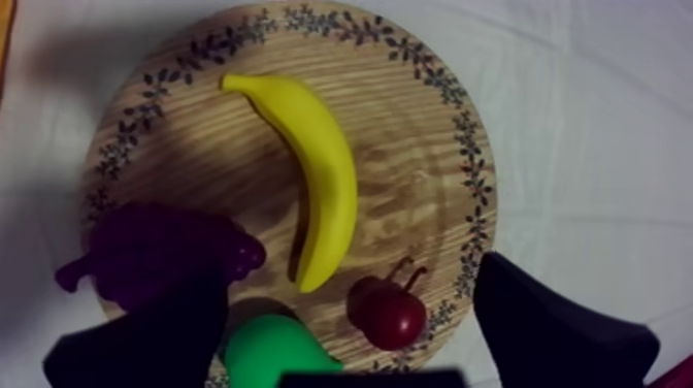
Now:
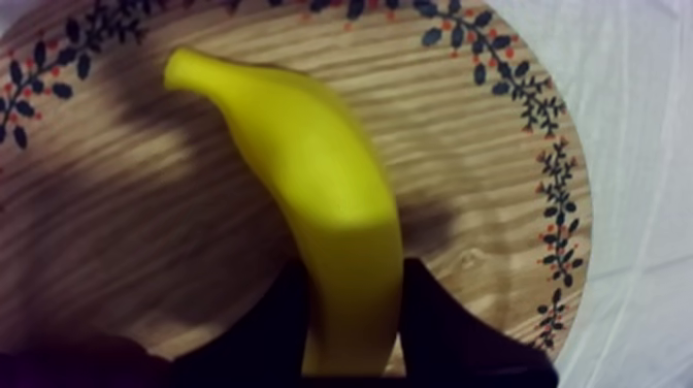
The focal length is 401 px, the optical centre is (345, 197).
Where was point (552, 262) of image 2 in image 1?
[470, 185]
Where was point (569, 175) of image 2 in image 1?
[473, 131]
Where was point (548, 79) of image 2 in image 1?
[455, 78]
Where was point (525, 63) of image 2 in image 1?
[441, 69]
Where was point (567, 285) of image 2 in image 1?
[484, 204]
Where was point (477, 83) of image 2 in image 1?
[416, 78]
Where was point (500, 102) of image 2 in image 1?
[428, 88]
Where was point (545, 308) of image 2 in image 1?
[470, 218]
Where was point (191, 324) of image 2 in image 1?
[263, 199]
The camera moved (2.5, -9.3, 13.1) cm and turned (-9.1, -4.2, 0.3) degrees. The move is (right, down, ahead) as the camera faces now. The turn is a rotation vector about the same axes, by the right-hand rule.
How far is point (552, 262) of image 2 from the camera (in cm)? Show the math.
Match in image 1: (470, 185)
Lens distortion: too large to triangulate
Estimated depth ≈ 17.9 cm
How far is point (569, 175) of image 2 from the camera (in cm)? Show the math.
Match in image 1: (473, 131)
Lens distortion: too large to triangulate
Estimated depth ≈ 16.3 cm
